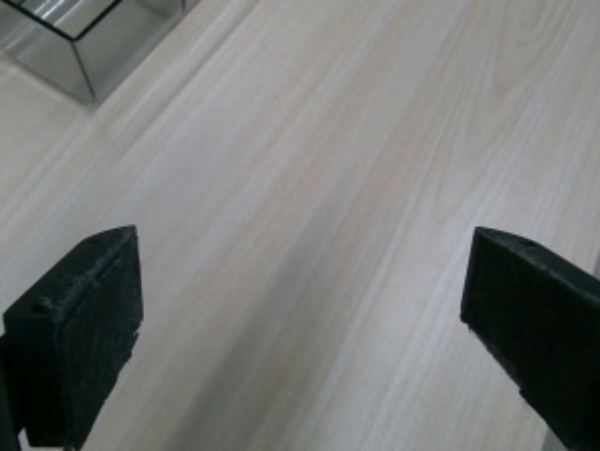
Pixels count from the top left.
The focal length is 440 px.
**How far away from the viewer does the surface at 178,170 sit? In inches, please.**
7.1 in

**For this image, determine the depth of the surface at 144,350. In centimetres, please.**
15.5 cm

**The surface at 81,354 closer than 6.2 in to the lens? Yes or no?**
Yes

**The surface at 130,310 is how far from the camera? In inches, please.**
3.4 in

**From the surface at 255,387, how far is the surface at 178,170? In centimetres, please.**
9.2 cm

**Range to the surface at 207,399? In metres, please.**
0.154 m

